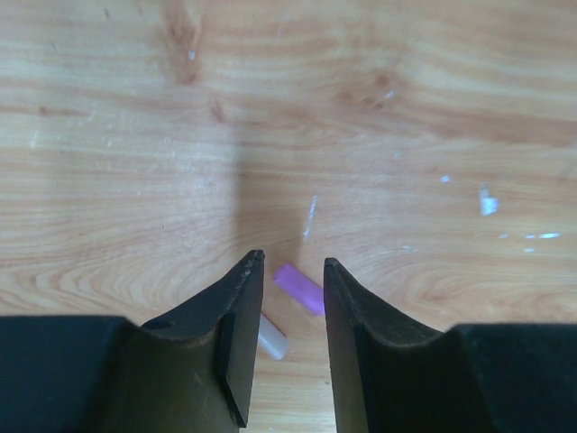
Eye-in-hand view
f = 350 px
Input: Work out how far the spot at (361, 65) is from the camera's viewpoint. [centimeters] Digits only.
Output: 16.2
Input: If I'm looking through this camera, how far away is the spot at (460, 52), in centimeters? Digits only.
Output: 16.5
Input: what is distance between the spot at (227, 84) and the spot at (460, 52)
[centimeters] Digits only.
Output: 11.0
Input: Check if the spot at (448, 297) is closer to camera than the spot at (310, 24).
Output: Nope
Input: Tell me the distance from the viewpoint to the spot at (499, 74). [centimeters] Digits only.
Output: 16.8
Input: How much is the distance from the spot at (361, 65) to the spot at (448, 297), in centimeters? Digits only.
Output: 13.0
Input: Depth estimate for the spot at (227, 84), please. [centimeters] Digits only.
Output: 15.9
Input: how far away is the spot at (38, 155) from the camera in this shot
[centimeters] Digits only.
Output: 15.9
